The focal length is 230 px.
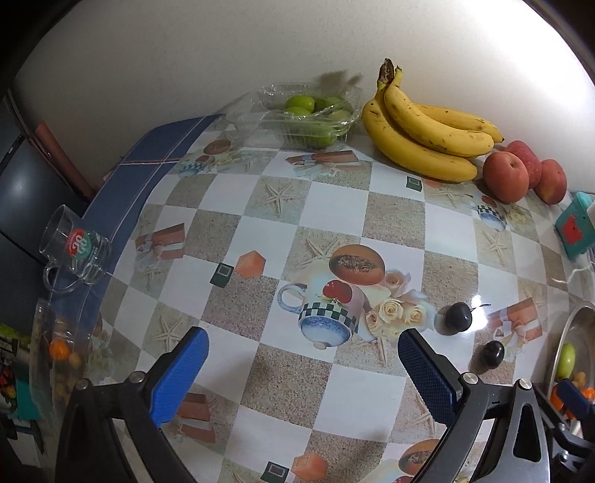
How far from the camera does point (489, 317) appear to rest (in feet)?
0.551

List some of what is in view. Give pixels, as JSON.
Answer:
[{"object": "glass mug", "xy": [76, 247]}]

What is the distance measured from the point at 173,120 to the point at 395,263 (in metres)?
0.587

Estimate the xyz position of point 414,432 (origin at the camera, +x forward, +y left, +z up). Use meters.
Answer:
(0.139, -0.099, -0.149)

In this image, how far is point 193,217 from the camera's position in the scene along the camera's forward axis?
26.3 centimetres

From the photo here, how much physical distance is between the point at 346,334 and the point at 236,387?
0.361ft

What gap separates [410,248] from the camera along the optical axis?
211mm

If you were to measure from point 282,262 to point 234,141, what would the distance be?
0.799 ft

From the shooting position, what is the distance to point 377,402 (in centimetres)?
15.8

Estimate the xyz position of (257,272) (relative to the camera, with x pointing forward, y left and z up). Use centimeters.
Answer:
(22.3, 4.3, -1.0)

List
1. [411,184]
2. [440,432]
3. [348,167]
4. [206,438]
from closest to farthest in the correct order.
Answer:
[440,432], [206,438], [411,184], [348,167]

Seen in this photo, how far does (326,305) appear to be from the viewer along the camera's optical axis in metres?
0.201

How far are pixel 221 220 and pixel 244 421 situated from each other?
21.6 centimetres

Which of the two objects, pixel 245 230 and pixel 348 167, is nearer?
pixel 245 230

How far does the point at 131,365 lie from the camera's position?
0.629 ft

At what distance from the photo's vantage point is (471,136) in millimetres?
193

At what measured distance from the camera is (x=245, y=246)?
23.7 centimetres

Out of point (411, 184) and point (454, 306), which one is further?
point (411, 184)
